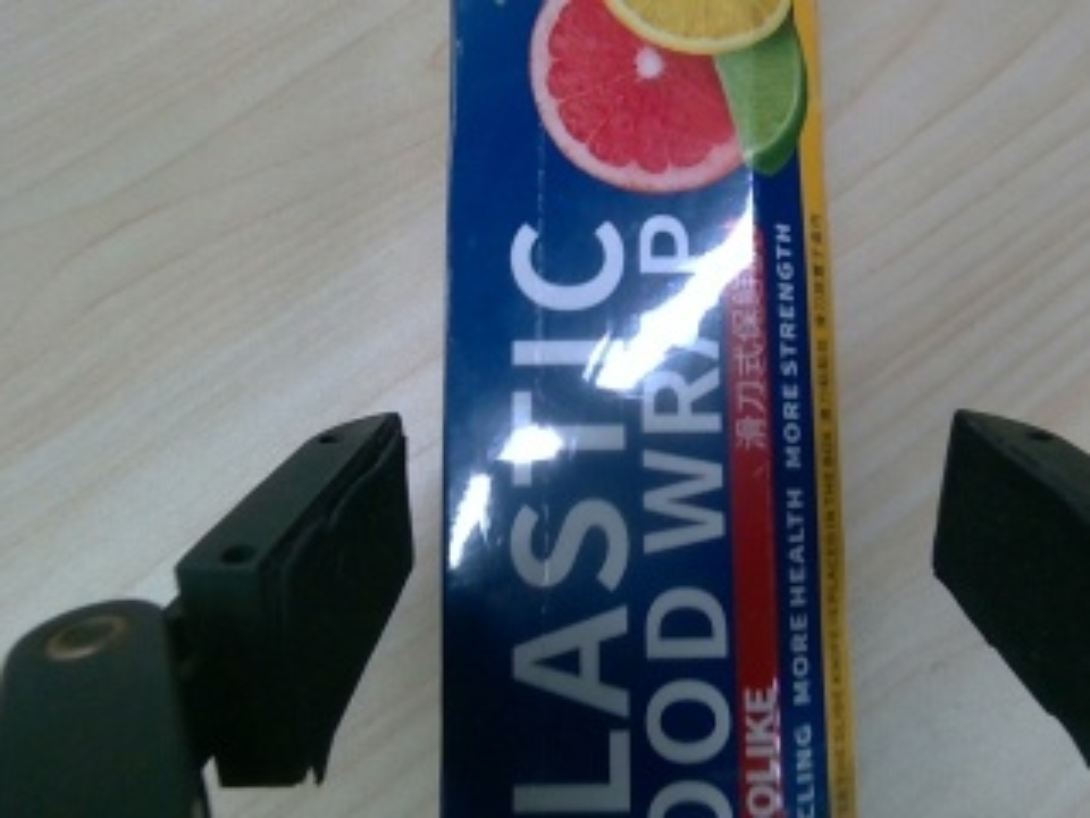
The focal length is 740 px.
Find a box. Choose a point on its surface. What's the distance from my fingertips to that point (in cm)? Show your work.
Where the fingertips would meet: at (666, 458), depth ≈ 11.4 cm
Box: at (645, 639), depth ≈ 8.3 cm
Forward = object depth − fingertip depth = 8.3 − 11.4 = -3.1 cm
Right of the fingertips ≈ -0.5 cm
Down from the fingertips ≈ 1.8 cm
Straight-line distance = √(forward² + right² + down²) = √((-3.1)² + (-0.5)² + 1.8²) = 3.6 cm
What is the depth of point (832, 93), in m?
0.155
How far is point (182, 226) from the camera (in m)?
0.135
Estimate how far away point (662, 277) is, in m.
0.087
